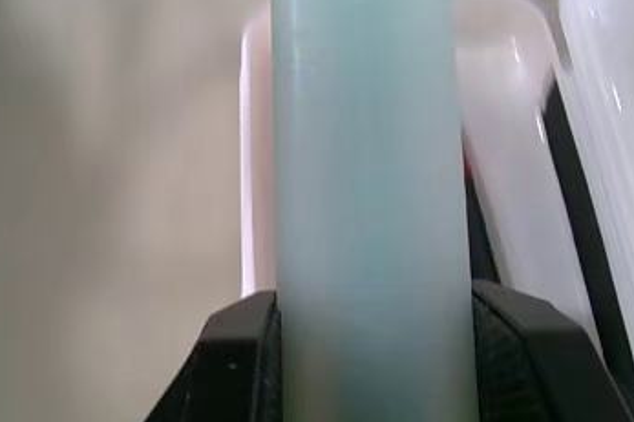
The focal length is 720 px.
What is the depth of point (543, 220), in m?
0.204
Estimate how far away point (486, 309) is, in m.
0.085
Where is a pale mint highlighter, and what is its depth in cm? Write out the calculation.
Location: (366, 234)
Endpoints: (280, 309), (471, 300)
Span in pixels = √((471 - 280)² + (309 - 300)²) = 191 px
Real span ≈ 2.4 cm
Depth = focal length × real span / span in pixels = 720 × 2.4 / 191 = 9.0 cm
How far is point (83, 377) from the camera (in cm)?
19.1
